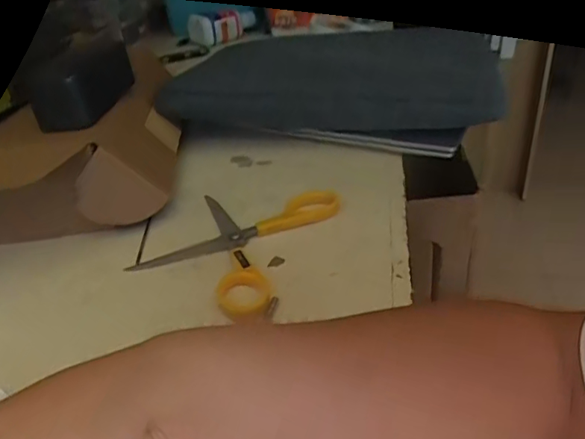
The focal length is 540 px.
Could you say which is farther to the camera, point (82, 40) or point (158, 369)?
point (82, 40)

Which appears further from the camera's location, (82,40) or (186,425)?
(82,40)

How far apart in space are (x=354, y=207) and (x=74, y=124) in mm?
255

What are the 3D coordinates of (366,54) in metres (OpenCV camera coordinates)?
(0.070, -0.156, 0.508)

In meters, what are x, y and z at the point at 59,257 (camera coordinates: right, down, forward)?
(-0.196, 0.032, 0.452)

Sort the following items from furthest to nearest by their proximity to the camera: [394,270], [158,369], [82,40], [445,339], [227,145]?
[227,145] → [82,40] → [394,270] → [445,339] → [158,369]

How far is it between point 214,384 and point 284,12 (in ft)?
2.390

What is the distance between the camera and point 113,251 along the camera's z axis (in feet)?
1.486

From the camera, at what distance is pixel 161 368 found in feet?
0.677

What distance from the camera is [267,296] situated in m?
0.395

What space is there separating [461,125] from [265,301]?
26.4 cm

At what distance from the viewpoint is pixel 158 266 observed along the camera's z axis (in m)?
0.442

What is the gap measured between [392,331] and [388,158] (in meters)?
0.306

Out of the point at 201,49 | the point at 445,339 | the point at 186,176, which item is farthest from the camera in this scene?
the point at 201,49

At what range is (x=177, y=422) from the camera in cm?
20.7

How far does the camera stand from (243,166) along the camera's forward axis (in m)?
0.565

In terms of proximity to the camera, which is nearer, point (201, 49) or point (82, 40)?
point (82, 40)

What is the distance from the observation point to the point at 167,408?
203 millimetres

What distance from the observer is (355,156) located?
558 mm

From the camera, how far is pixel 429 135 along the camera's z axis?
0.528 m

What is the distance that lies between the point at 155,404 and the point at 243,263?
0.225 meters

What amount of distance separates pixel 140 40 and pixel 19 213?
1.903 feet

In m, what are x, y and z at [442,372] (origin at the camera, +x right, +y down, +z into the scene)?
(0.072, 0.073, 0.257)
